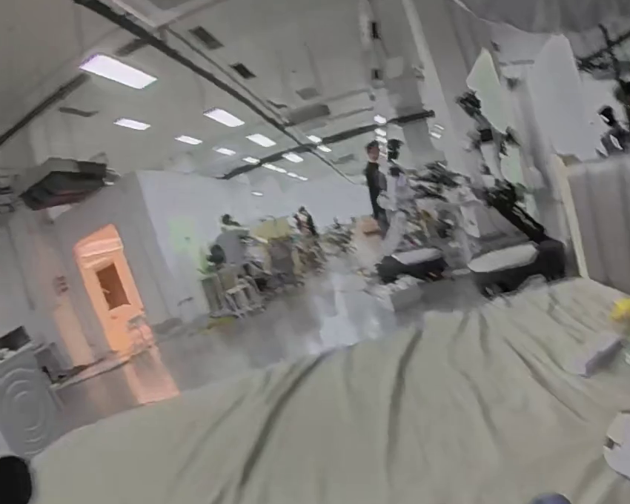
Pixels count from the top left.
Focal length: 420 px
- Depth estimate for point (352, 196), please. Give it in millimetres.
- The depth is 7779 millimetres.
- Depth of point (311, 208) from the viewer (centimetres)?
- Its depth is about 777.3 centimetres.
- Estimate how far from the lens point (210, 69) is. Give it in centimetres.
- Looks like 668.2 centimetres.
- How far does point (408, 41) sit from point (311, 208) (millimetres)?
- approx 3483 millimetres
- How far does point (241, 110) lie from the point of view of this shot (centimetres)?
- About 788.4 centimetres from the camera.
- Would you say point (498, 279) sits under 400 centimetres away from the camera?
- yes
